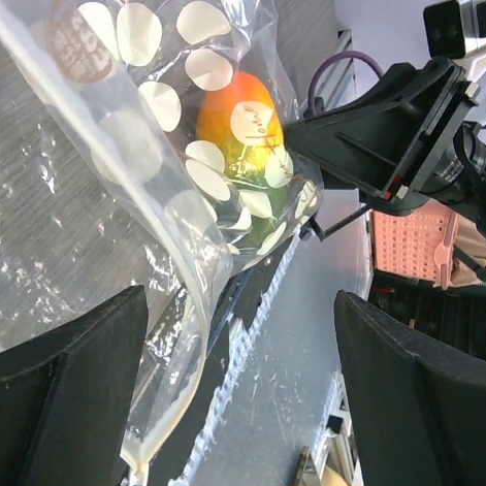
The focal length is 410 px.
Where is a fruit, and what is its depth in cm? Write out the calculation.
Location: (240, 114)
Opposite edges: (223, 88), (276, 231)
Size in pixels = √((276 - 223)² + (231 - 88)²) = 153 px
Physical size ≈ 9.7 cm
Distance from the camera = focal length · physical size / size in pixels = 410 · 9.7 / 153 = 26.0 cm
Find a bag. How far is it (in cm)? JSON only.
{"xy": [39, 186], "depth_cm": 17.9}
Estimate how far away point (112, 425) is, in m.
0.11
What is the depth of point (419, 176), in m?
0.27
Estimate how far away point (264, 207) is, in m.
0.27
